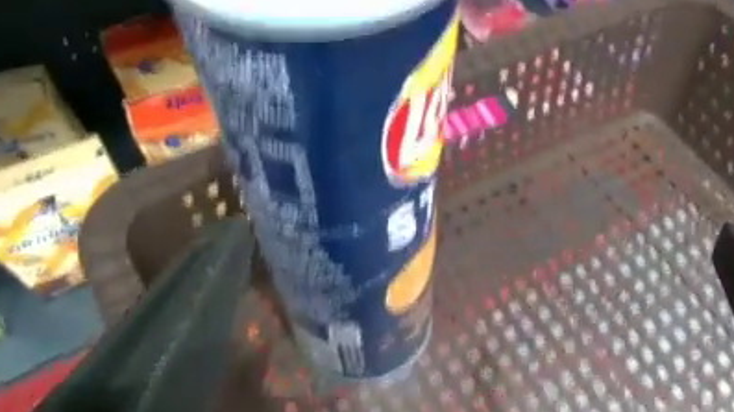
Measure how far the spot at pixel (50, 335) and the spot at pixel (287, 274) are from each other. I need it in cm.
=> 46.3 centimeters
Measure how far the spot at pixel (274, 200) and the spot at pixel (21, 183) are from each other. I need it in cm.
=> 41.0 centimeters
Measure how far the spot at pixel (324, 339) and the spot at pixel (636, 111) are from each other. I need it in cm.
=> 25.0 centimeters
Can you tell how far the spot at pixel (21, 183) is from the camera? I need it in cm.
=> 50.0 centimeters
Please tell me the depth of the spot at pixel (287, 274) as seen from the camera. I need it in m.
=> 0.206 meters
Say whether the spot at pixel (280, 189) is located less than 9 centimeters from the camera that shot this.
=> nope
